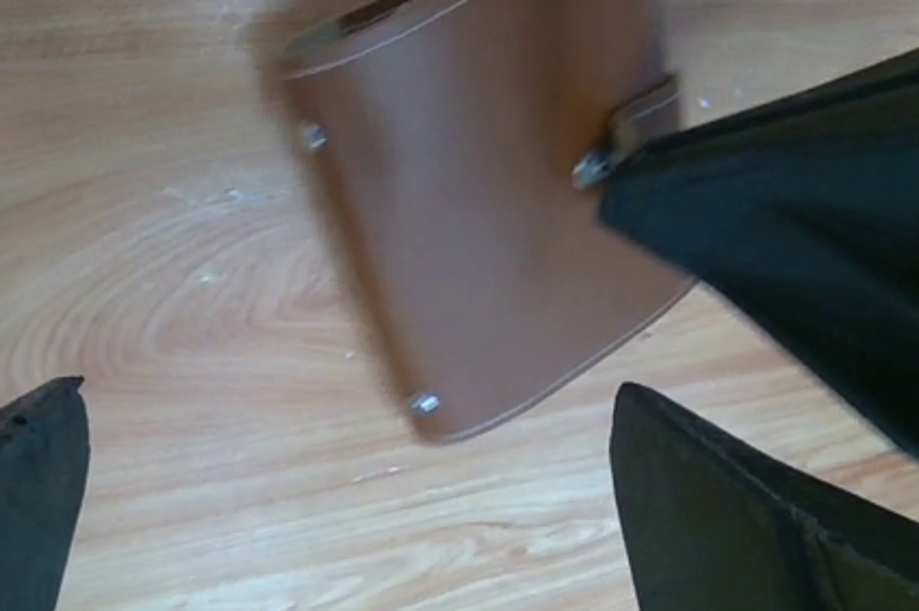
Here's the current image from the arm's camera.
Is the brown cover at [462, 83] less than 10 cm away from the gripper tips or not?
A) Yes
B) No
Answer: A
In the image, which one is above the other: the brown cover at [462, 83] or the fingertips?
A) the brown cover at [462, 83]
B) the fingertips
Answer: A
